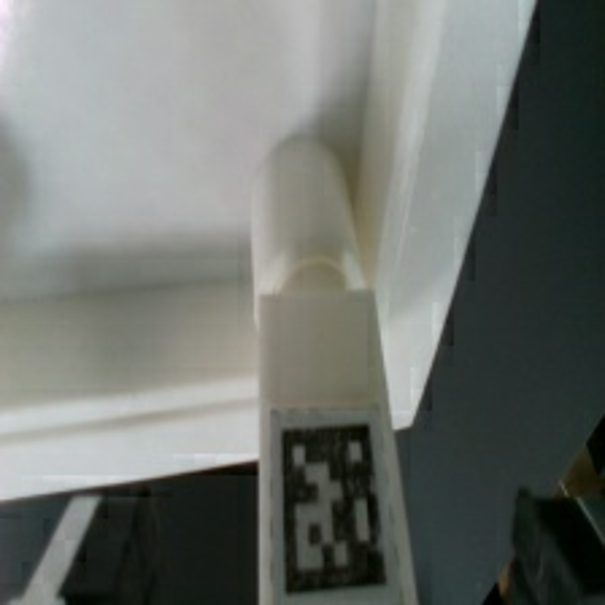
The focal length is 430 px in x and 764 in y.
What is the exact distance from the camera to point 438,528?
0.956ft

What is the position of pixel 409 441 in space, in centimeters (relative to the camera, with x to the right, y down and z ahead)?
(5.6, 4.4, 23.2)

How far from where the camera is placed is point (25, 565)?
0.23 m

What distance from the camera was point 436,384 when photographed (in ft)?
0.69

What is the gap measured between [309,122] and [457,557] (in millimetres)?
265

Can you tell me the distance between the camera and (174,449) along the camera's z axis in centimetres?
14.8

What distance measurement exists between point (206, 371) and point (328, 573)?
6.8cm

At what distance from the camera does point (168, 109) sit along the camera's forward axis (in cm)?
12.0

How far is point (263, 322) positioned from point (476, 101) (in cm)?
5.9

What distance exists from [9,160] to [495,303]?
0.592 ft

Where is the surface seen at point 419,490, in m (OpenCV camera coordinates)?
(0.069, 0.066, 0.261)

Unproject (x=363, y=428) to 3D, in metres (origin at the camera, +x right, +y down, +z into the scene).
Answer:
(0.013, 0.016, 0.095)

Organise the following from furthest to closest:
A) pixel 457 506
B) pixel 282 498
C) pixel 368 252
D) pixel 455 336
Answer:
pixel 457 506 > pixel 455 336 > pixel 368 252 > pixel 282 498

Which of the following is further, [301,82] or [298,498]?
[301,82]

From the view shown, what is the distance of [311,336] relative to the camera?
10.3cm

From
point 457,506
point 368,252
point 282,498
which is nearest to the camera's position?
point 282,498

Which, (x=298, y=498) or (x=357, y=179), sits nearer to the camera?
(x=298, y=498)

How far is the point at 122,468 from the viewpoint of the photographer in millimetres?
147

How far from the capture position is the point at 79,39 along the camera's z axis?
108 mm

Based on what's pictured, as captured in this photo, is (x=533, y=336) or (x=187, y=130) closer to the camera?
(x=187, y=130)

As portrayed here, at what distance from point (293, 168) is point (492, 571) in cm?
30.9

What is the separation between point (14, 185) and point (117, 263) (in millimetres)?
31

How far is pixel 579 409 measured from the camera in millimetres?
244
